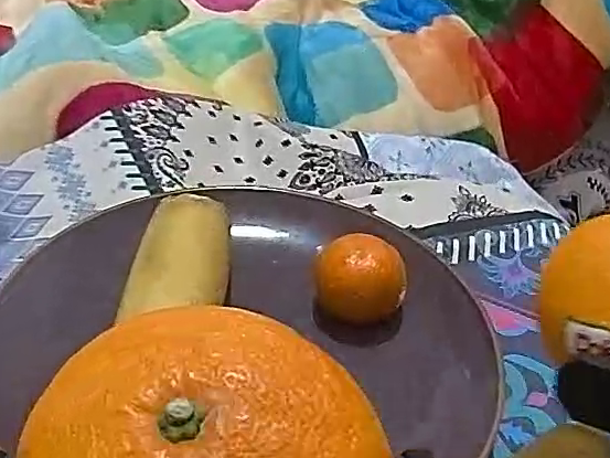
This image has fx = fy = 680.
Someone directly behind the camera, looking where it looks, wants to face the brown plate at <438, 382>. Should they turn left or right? right
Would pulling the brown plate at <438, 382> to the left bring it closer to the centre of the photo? yes
